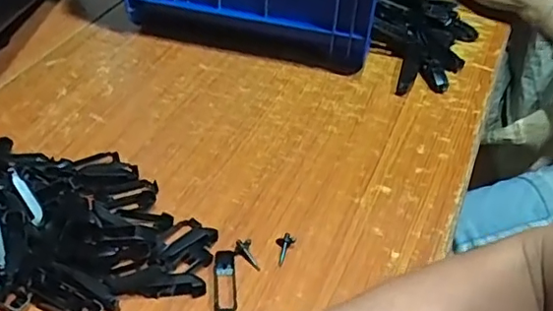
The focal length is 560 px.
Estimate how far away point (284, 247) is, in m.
0.471
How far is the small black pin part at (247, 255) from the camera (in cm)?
47.2
